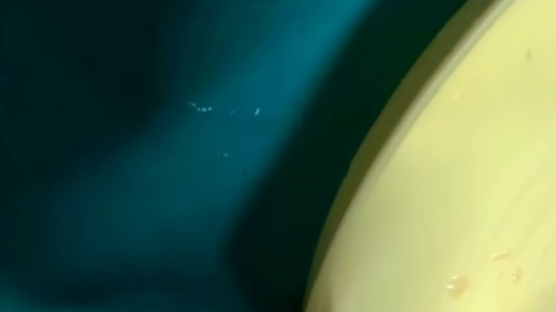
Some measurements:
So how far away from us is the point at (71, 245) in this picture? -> ~8.3 cm
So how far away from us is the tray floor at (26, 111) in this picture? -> ~7.3 cm
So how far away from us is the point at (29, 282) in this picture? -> ~8.5 cm
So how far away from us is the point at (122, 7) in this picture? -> ~7.0 cm
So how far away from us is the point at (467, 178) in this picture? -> ~8.8 cm
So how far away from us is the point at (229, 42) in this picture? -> ~7.4 cm
